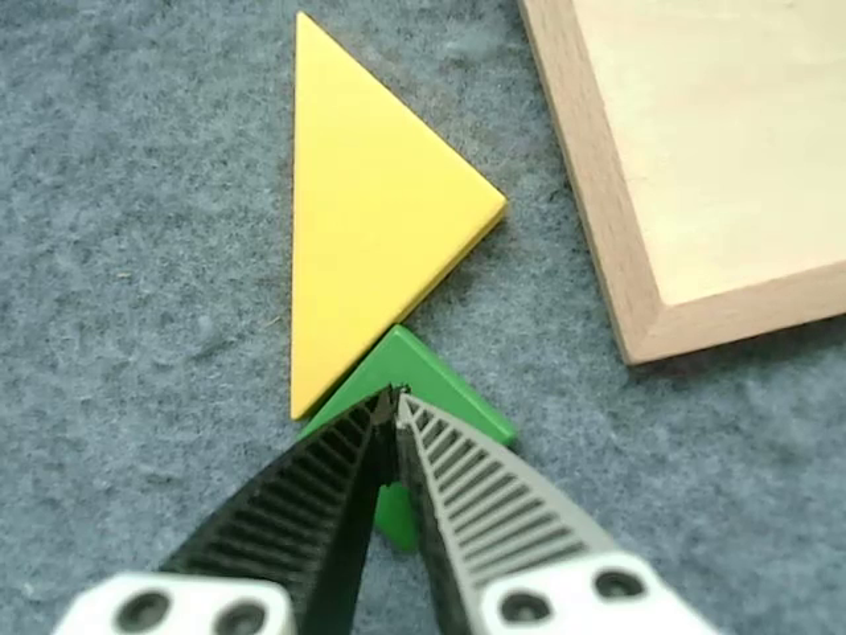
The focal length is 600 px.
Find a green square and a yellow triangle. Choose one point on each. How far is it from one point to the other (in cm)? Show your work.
Green square: at (401, 360), depth ≈ 13.3 cm
Yellow triangle: at (391, 208), depth ≈ 13.7 cm
Difference across the image ≈ 3.5 cm
Depth difference = 13.7 − 13.3 = 0.4 cm
Distance = √(difference across the image² + depth difference²) = √(3.5² + 0.4²) = 3.5 cm
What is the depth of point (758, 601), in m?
0.12
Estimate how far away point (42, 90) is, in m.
0.17
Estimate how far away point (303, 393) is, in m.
0.14
